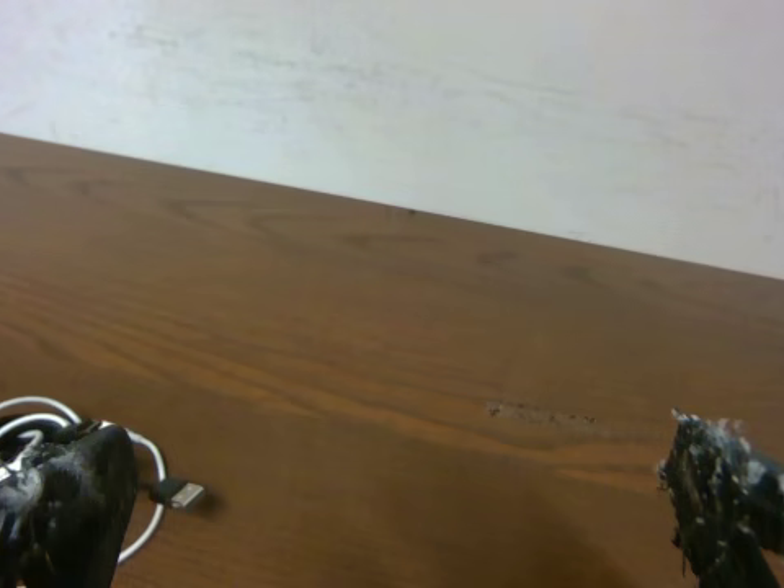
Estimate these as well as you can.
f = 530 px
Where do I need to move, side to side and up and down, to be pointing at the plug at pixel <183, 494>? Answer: 0.10 meters to the left / 0.13 meters down.
